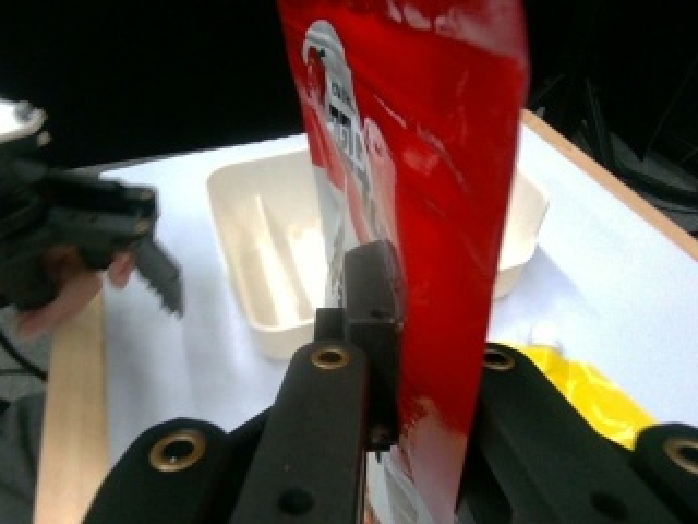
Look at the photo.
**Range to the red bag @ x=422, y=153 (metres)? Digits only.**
0.059

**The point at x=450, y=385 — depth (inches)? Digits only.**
2.6

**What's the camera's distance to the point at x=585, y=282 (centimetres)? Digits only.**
40.6

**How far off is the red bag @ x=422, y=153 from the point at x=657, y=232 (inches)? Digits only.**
18.9

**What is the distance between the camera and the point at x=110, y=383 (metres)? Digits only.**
0.338

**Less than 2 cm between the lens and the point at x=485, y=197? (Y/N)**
N

